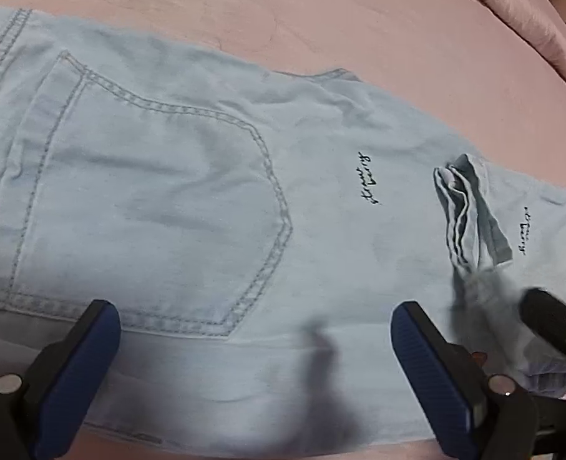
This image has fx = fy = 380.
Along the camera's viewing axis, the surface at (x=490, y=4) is 22.7 in out.
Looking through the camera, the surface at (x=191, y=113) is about 6.2 in away.
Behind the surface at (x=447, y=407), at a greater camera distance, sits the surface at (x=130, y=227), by 2.1 in.
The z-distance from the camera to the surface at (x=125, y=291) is 4.8 in.
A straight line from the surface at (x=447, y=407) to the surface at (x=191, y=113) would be 5.7 in long.
